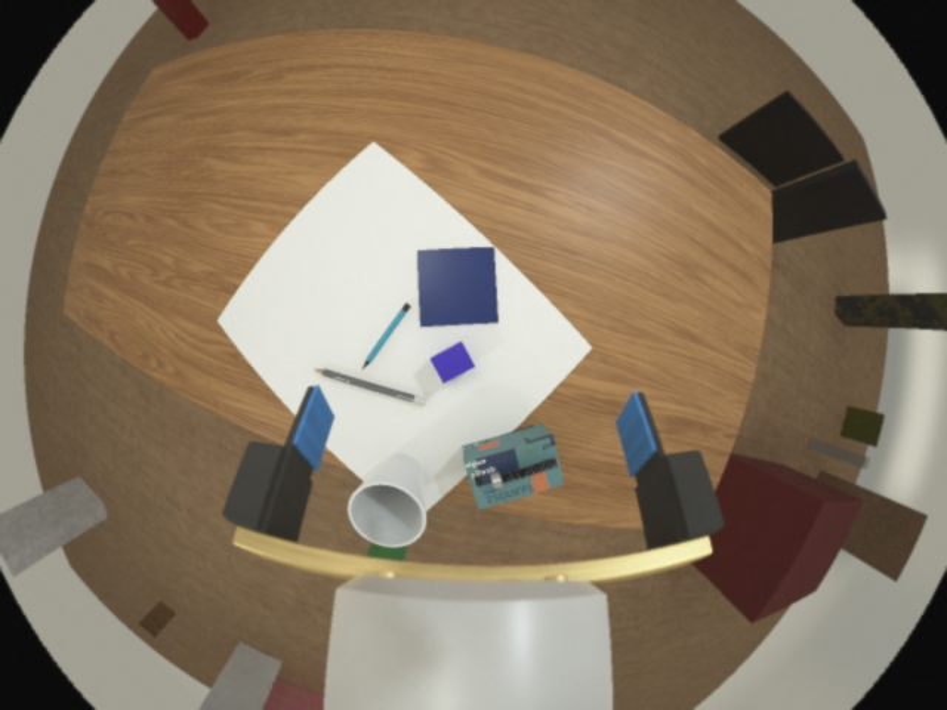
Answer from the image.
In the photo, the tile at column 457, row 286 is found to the left of the gripper.
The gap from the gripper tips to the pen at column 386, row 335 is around 10.5 in.
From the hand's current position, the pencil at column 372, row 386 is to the left.
